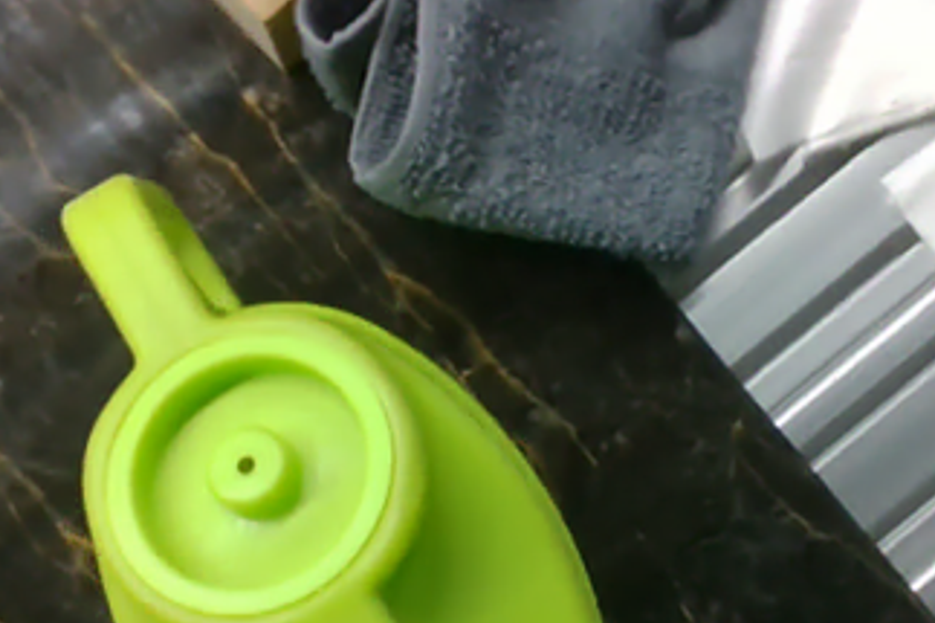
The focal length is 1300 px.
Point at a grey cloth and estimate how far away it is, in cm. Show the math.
Pixel: (531, 36)
Edge pixels: (322, 82), (742, 82)
Size in the image = 742 - 322 = 420 px
Real size ≈ 14.8 cm
Depth = focal length * real size / size in the image = 1300 * 14.8 / 420 = 45.8 cm
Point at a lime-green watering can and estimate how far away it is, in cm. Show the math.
Pixel: (348, 589)
Edge pixels: (90, 527), (502, 433)
Size in the image = sqrt((502 - 90)^2 + (527 - 433)^2) = 423 px
Real size ≈ 10.4 cm
Depth = focal length * real size / size in the image = 1300 * 10.4 / 423 = 32.0 cm
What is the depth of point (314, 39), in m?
0.404
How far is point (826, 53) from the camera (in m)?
0.482
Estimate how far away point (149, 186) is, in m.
0.360
